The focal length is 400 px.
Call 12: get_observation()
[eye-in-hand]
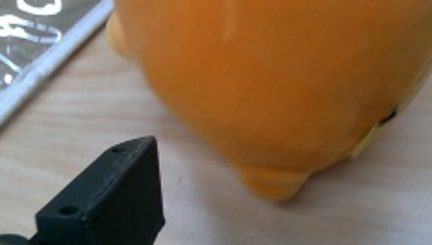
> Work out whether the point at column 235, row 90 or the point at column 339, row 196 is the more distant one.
the point at column 339, row 196
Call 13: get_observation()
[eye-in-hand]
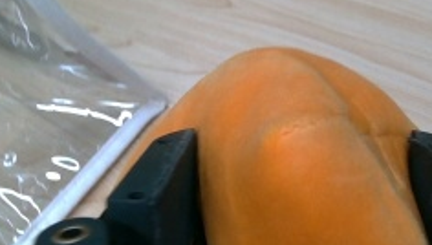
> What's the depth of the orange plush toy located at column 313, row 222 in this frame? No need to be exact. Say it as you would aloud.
seventy-eight millimetres
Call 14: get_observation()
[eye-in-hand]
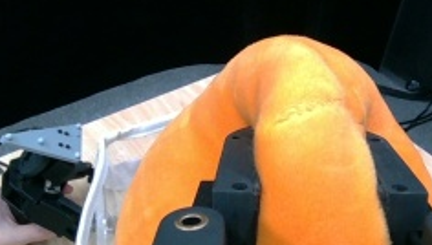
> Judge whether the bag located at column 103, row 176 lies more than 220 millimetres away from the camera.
yes
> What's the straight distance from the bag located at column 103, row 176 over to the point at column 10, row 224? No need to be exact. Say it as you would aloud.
two hundred eleven millimetres
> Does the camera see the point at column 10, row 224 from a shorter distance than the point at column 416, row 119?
yes
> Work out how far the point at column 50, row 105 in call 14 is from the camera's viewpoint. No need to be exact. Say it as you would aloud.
one thousand three hundred sixty millimetres
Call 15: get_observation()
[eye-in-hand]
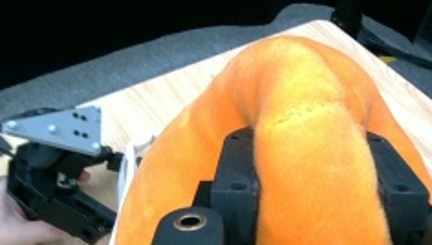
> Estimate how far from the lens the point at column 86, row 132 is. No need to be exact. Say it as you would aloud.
three hundred forty-eight millimetres
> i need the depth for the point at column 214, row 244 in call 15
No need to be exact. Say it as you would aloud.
sixty-seven millimetres
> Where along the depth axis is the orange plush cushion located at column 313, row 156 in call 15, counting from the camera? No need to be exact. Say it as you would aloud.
seventy-six millimetres
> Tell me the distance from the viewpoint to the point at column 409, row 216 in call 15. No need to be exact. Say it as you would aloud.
seventy-four millimetres
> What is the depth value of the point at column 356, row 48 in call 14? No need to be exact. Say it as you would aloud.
one thousand five hundred eighty-six millimetres
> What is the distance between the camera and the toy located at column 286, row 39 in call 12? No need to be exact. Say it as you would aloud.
ninety-nine millimetres
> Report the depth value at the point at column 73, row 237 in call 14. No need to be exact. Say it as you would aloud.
four hundred twenty-nine millimetres
